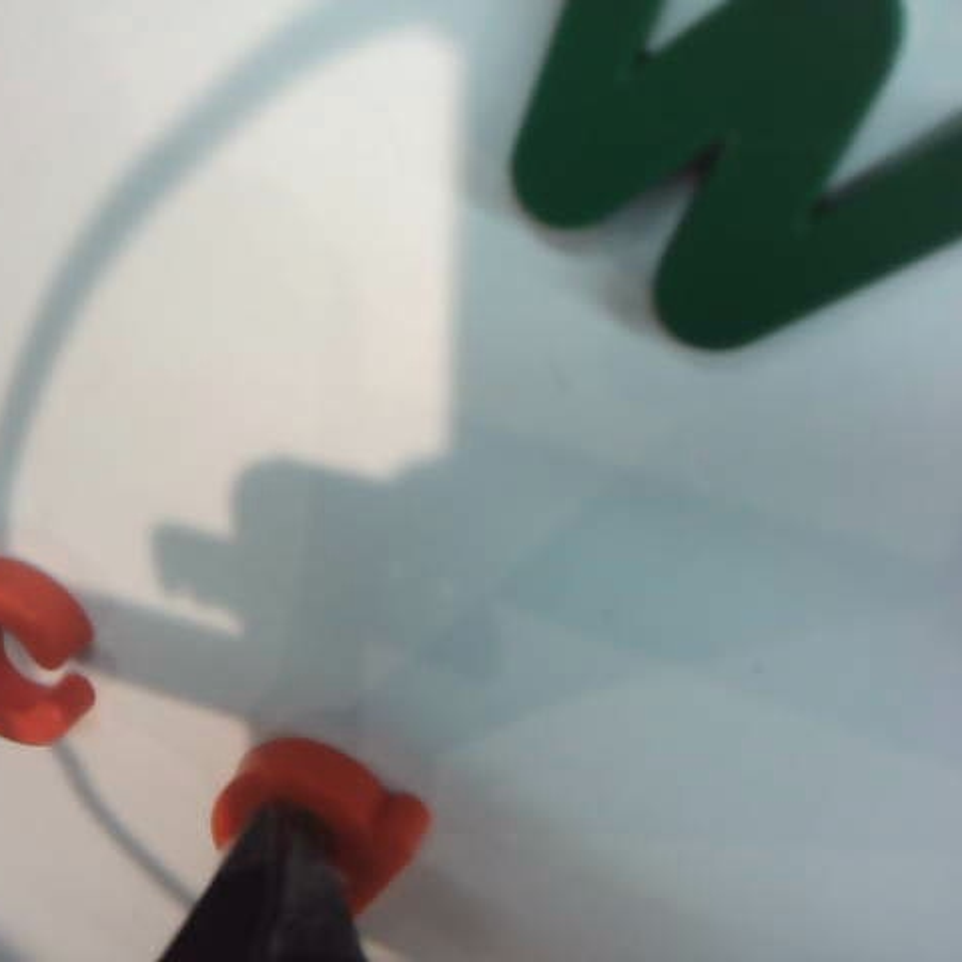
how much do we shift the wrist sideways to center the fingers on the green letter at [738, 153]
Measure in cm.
right by 3
